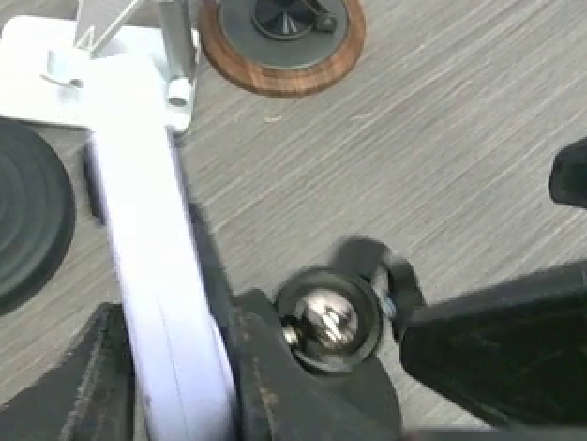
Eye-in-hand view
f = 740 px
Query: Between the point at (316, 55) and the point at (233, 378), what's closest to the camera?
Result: point at (233, 378)
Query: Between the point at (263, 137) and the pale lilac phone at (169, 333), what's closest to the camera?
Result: pale lilac phone at (169, 333)
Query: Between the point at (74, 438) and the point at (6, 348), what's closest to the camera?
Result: point at (74, 438)
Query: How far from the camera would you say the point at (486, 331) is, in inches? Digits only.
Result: 5
